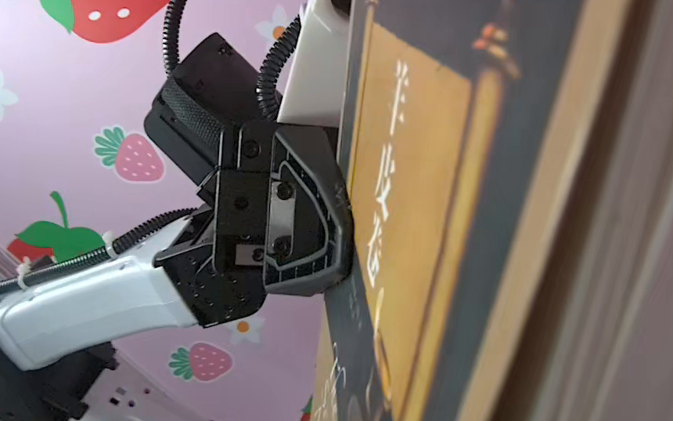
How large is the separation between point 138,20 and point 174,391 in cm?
52.3

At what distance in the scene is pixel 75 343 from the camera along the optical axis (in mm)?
409

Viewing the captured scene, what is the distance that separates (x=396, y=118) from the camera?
11.9 cm

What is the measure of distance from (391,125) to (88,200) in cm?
72.3

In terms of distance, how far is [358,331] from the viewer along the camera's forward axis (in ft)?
0.442

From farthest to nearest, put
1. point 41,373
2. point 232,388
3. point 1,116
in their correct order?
point 232,388 > point 1,116 > point 41,373

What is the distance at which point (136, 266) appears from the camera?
35.6 cm

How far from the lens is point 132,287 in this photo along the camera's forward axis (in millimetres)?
363

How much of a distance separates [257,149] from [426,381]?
17.5 cm

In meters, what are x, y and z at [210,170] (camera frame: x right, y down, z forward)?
(-0.075, -0.024, 0.319)

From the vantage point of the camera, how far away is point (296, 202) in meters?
0.214

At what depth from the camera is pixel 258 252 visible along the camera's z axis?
0.860ft

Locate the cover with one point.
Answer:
[473,191]

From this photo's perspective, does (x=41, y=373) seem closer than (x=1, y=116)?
Yes

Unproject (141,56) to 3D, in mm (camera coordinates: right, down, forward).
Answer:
(-253, -190, 686)

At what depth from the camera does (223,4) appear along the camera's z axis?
26.01 inches
